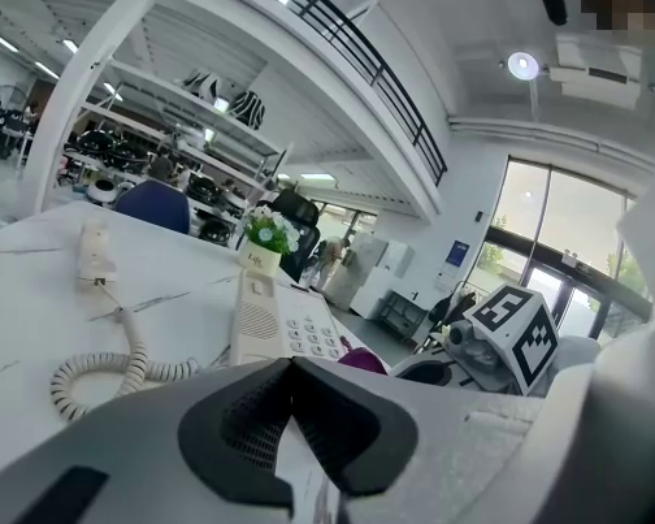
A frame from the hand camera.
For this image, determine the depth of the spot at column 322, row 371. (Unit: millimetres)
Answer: Approximately 90 millimetres.
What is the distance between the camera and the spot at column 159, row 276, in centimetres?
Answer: I'd say 25.1 centimetres.
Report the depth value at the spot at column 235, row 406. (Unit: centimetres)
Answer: I'd say 5.7 centimetres.
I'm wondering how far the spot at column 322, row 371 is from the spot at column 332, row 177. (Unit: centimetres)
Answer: That's roughly 437.2 centimetres.
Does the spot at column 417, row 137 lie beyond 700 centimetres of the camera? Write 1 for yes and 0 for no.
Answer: 0
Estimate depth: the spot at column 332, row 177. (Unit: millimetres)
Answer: The depth is 4042 millimetres.
